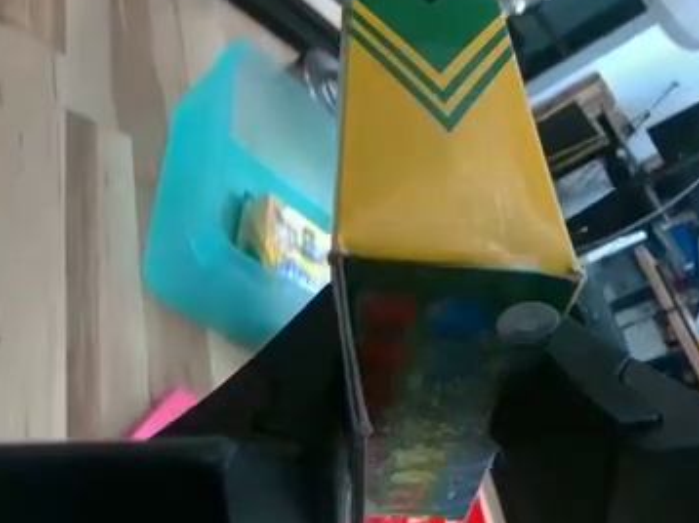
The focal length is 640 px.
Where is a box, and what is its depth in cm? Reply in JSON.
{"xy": [436, 118], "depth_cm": 8.2}
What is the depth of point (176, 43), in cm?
47.8
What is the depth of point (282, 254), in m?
0.388
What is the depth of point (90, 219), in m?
0.326
